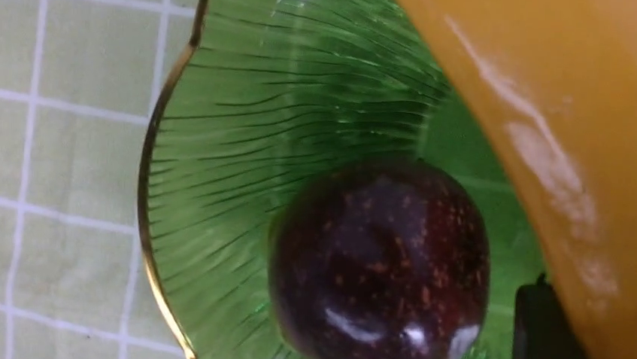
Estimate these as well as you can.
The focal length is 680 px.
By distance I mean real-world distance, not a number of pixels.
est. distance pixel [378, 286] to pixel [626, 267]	8.5 cm.
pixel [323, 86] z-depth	22.5 cm.
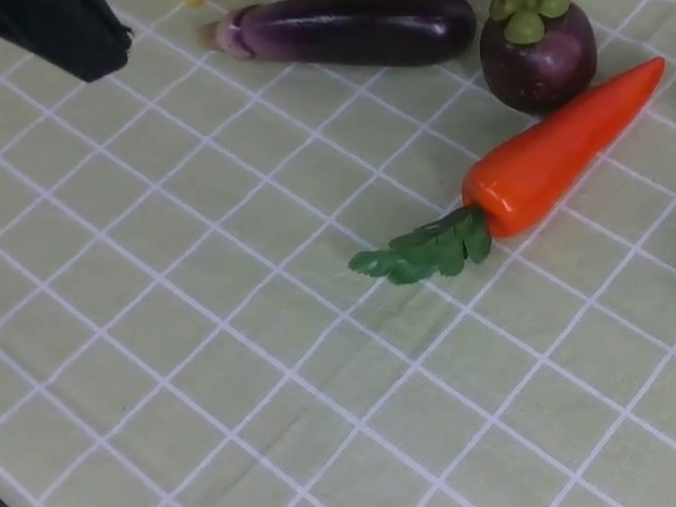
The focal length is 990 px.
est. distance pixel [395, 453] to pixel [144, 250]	18.7 cm.
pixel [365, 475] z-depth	45.3 cm.
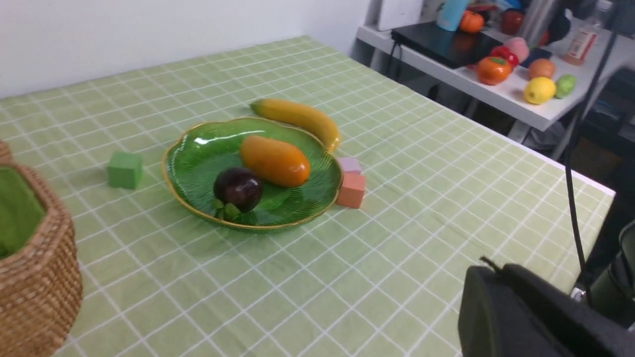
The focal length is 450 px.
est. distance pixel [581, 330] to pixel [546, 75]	126.4 cm.
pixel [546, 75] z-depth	118.0 cm.
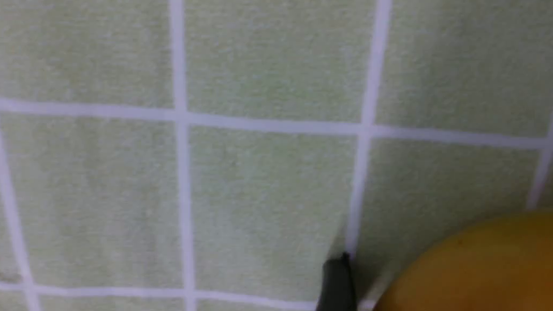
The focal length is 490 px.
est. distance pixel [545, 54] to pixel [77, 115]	10.2 cm.
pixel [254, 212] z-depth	12.0 cm.
